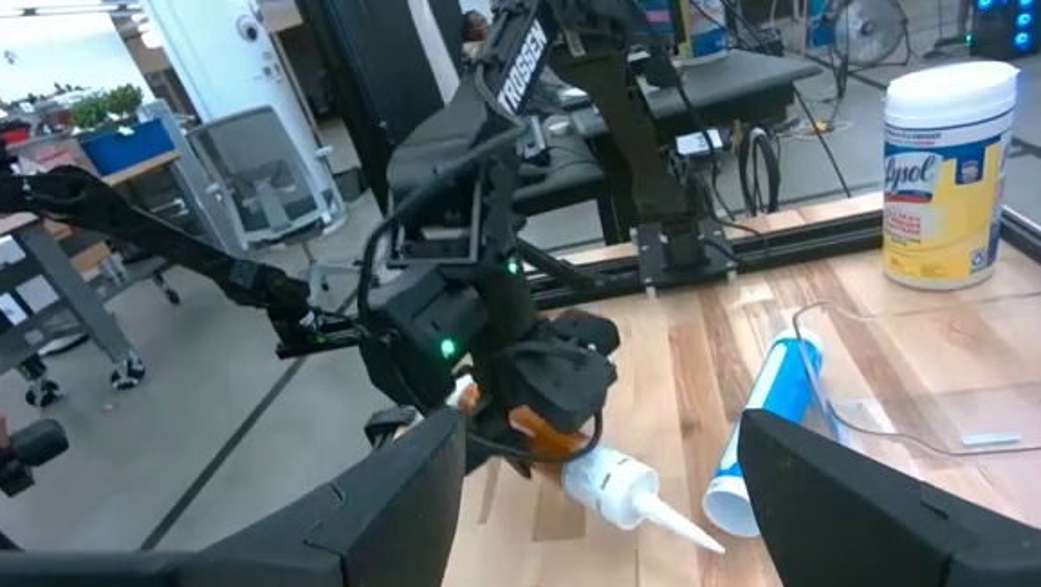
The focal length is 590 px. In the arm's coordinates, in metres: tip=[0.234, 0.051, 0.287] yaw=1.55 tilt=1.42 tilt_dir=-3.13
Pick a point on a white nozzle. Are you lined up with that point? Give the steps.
White nozzle: at (668, 519)
Where the gripper would land if lowered vertically: below the picture
Gap right in the picture ≈ 0.018 m
Gap up in the picture ≈ 0.208 m
Picture right, in the arm's axes = (cos(yaw), sin(yaw)) = (cos(1.55), sin(1.55)) = (0.021, 1.000)
Picture up, in the arm's axes = (-sin(yaw), cos(yaw)) = (-1.000, 0.021)
Move = gap right × picture right + gap up × picture up = 0.018 × (0.021, 1.000) + 0.208 × (-1.000, 0.021) = (-0.208, 0.022) m
Target = tip + move = (0.234, 0.051) + (-0.208, 0.022) = (0.026, 0.073) m
Length of the move = √((-0.208)² + 0.022²) = 0.209 m
Lined up (within 0.02 m)? 0.209 ≥ 0.02, so no
